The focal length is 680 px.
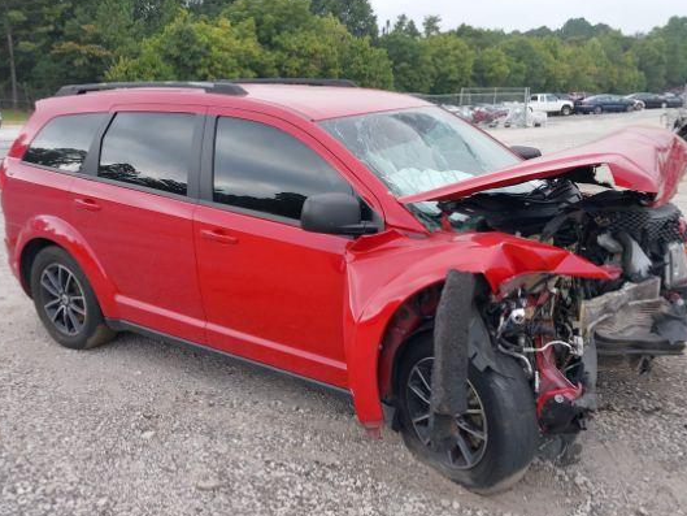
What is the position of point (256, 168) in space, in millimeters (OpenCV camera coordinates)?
(-466, -479, 3679)

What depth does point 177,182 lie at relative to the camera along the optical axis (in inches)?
156

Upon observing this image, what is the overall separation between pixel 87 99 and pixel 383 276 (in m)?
2.74

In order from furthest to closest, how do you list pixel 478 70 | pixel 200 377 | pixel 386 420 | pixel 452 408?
1. pixel 478 70
2. pixel 200 377
3. pixel 386 420
4. pixel 452 408

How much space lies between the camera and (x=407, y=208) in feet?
10.7

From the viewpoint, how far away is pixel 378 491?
10.4ft

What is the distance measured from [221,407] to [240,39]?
143 feet

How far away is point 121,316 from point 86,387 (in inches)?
19.4

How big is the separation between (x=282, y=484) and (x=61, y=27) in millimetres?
56073

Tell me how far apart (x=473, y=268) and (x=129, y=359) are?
2.85 m

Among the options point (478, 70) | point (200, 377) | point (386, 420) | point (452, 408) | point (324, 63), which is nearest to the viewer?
point (452, 408)

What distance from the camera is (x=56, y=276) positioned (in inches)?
188

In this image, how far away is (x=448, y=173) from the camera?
3.83 meters

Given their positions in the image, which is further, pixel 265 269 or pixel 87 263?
pixel 87 263

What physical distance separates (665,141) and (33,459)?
3709 millimetres

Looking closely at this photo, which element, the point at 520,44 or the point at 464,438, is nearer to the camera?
the point at 464,438

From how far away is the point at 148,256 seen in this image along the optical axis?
4.10 metres

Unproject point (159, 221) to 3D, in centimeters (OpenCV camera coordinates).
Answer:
(-107, -21, 398)

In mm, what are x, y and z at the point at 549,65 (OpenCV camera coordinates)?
(21618, -20112, 72023)

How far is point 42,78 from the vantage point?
51786mm

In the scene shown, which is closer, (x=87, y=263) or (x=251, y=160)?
(x=251, y=160)

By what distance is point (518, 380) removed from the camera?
2885mm

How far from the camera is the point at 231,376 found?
4.39m
